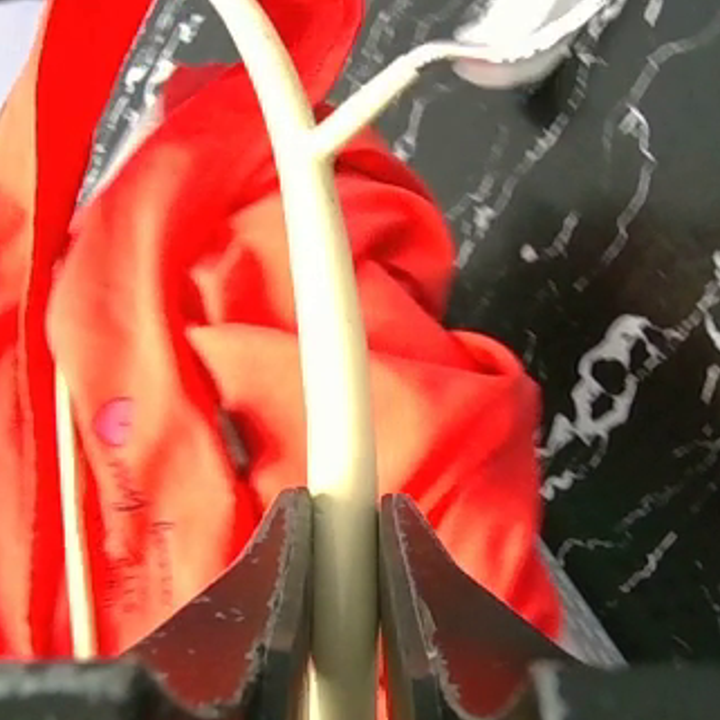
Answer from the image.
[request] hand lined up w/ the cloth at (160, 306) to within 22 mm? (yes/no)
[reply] No
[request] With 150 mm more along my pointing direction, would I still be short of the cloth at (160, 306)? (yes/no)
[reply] No
